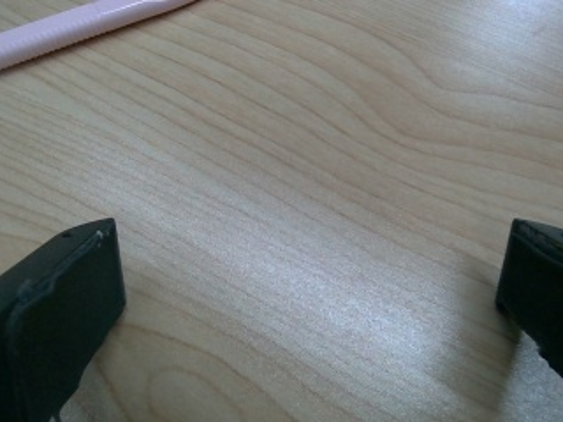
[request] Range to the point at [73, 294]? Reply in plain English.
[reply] The camera sees the point at [73, 294] at a depth of 6.5 centimetres.
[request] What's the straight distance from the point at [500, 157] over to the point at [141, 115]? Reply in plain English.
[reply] The point at [141, 115] lies at a distance from the point at [500, 157] of about 11.4 centimetres.
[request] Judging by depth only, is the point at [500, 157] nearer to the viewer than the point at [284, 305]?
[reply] No.
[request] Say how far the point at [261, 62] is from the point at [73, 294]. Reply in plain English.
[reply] The distance from the point at [261, 62] to the point at [73, 294] is 10.0 centimetres.
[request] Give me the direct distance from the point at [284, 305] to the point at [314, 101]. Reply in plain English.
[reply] The point at [284, 305] and the point at [314, 101] sit about 6.8 centimetres from each other.
